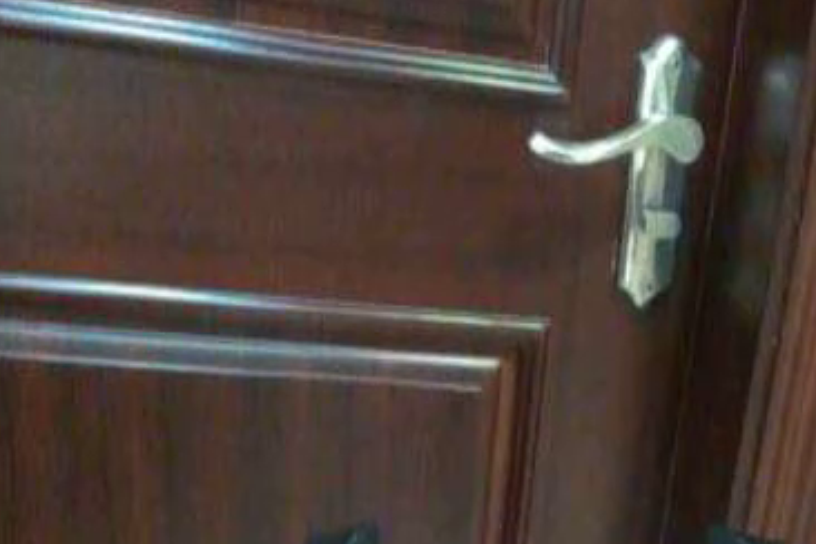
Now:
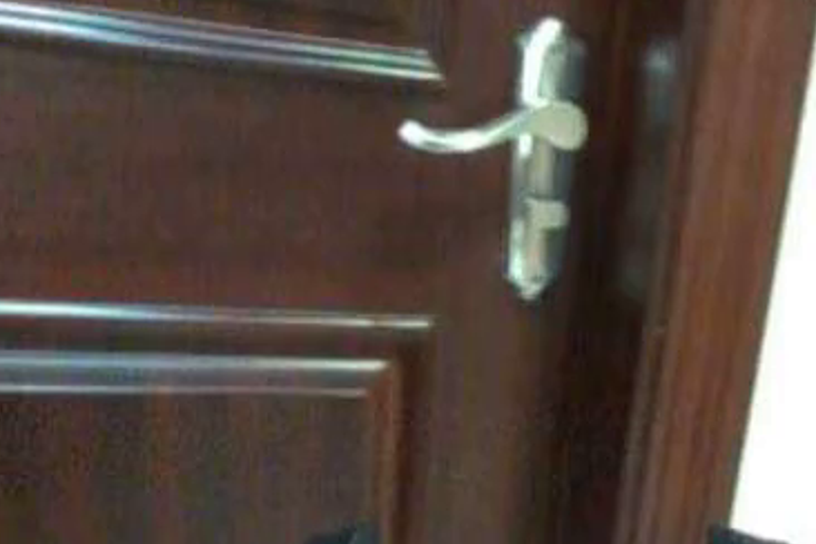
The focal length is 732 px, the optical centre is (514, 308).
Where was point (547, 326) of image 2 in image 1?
[657, 334]
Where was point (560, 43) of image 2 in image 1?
[678, 60]
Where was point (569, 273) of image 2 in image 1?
[679, 283]
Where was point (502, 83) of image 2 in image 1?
[623, 98]
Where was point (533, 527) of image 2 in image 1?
[636, 528]
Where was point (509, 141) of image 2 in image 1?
[627, 154]
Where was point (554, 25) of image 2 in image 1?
[672, 43]
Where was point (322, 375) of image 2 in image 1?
[442, 371]
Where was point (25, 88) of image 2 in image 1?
[192, 97]
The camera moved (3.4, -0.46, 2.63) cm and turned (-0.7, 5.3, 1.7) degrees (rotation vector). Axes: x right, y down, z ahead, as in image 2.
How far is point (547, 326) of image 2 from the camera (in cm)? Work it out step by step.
Same point in image 1: (657, 334)
Lens distortion: small
Without the rotation = (657, 334) rotated by (0.7, -5.3, -1.7) degrees = (588, 322)
Disparity in x = 588 - 547 = 41 px
Pixels from centre = 588 - 514 = 74 px
Depth = (focal length × move right - pixels from centre × move ahead) / disparity = (732 × 3.4 - 74 × 2.63) / 41 = (2488.8 - 194.62) / 41 = 2294.18 / 41 = 56.0 cm
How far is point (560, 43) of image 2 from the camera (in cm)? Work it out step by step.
Same point in image 1: (678, 60)
Lens distortion: small, but non-square pixels can throw off triangulation
Estimated depth ≈ 50.7 cm
